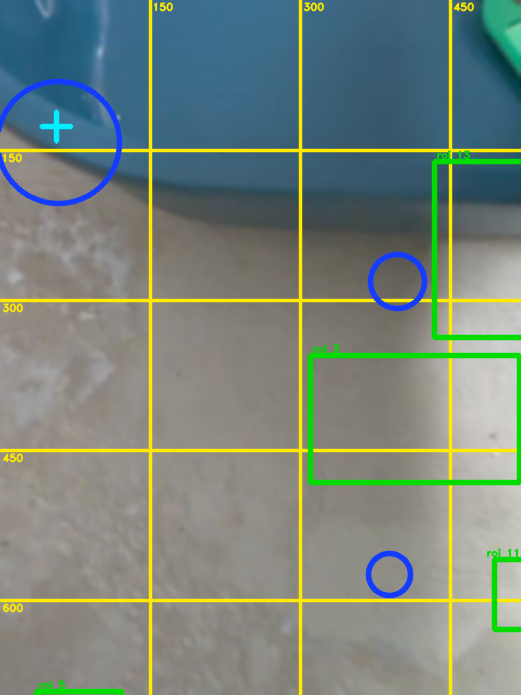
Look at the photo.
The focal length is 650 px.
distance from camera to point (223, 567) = 142 mm
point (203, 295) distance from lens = 144 mm
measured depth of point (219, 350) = 144 mm
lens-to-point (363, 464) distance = 143 mm
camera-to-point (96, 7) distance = 143 mm
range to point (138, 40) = 143 mm
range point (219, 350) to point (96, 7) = 87 mm
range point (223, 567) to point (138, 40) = 116 mm
